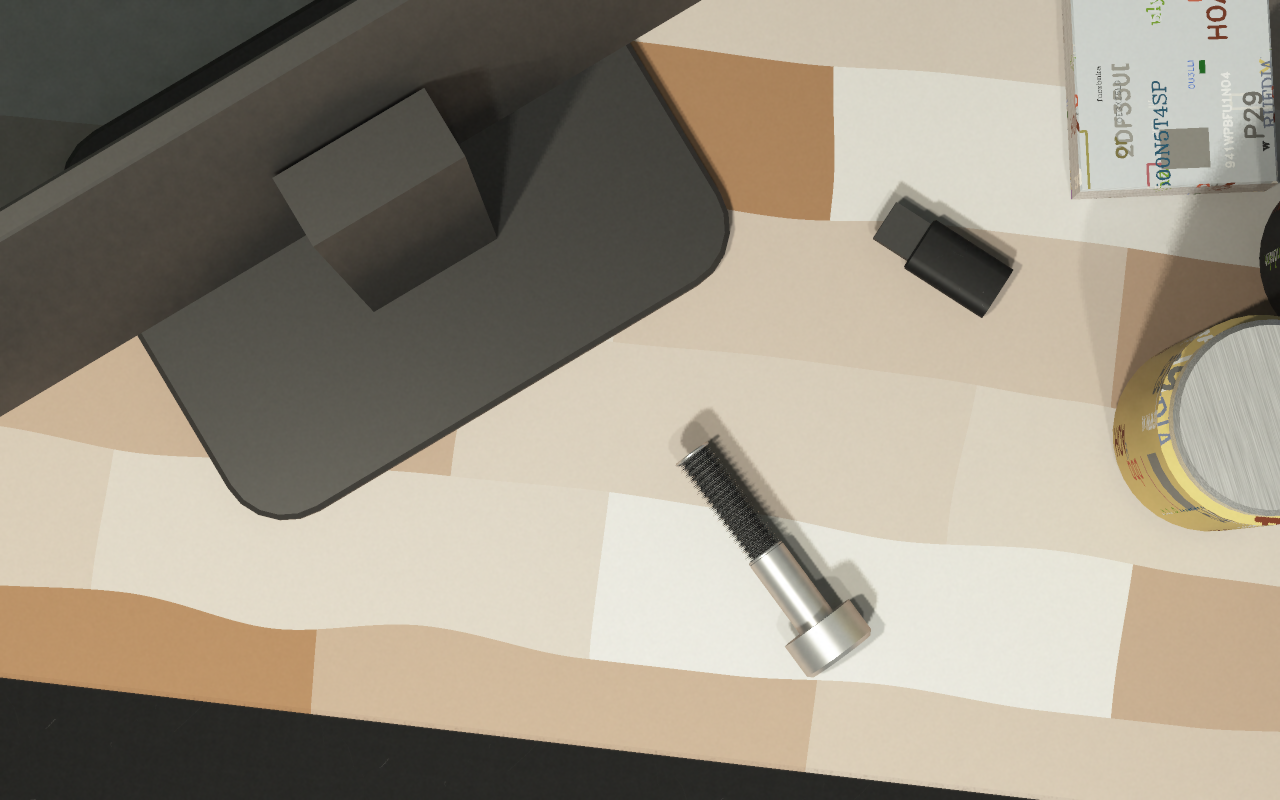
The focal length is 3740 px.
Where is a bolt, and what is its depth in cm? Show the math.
Pixel: (780, 573)
Edge pixels: (691, 453), (842, 657)
Apparent size = √((842 − 691)² + (657 − 453)²) = 254 px
True size ≈ 9.6 cm
Depth = focal length × true size ÷ apparent size = 3740 × 9.6 ÷ 254 = 141.4 cm
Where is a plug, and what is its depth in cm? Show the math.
Pixel: (944, 259)
Edge pixels: (884, 221), (997, 293)
Apparent size = √((997 − 884)² + (293 − 221)²) = 134 px
True size ≈ 5.1 cm
Depth = focal length × true size ÷ apparent size = 3740 × 5.1 ÷ 134 = 142.3 cm
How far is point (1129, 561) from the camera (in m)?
1.44
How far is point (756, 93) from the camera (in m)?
1.45
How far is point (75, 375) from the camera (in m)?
1.44
